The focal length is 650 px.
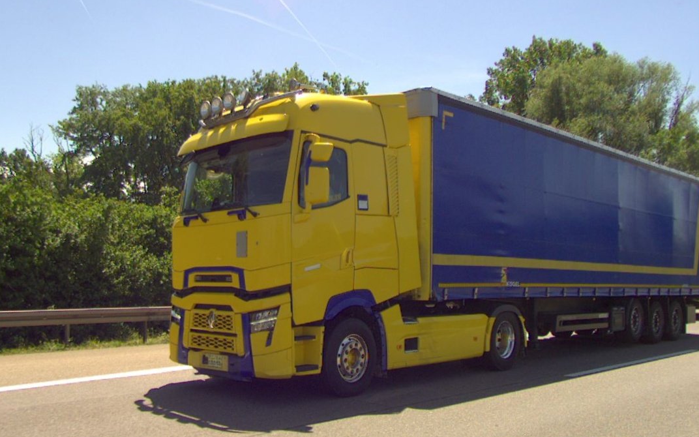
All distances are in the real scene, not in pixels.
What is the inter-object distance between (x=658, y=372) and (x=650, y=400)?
9.13 feet

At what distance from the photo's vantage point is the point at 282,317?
26.1 feet

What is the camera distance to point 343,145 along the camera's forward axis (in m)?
8.04

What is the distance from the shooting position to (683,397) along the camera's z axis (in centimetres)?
880

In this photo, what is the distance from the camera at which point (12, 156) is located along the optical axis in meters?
72.9

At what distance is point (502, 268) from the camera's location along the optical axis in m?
10.9

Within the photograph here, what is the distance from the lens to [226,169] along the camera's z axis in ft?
31.9

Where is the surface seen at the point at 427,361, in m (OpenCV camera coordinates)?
(1.09, 1.97, 9.43)

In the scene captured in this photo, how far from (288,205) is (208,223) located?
64.4 inches

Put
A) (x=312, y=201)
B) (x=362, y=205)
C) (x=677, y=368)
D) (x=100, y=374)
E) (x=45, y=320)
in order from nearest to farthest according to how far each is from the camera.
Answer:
(x=312, y=201) < (x=362, y=205) < (x=100, y=374) < (x=677, y=368) < (x=45, y=320)

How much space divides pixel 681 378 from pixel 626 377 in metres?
0.71

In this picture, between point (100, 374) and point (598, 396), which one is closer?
point (598, 396)

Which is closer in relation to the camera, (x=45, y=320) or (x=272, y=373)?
(x=272, y=373)

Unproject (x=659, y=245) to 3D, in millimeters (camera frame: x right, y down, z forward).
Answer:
(6989, 649, 16315)

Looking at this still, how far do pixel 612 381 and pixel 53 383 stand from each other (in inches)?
319

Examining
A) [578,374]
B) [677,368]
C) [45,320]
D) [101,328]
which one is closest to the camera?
[578,374]

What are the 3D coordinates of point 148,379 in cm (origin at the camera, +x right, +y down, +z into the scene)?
(-289, 225, 895)

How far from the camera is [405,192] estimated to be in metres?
9.25

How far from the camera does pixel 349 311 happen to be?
26.9 feet

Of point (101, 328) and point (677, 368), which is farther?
point (101, 328)

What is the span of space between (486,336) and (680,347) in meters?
6.76

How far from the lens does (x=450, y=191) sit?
9959 millimetres

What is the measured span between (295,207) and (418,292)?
288 centimetres
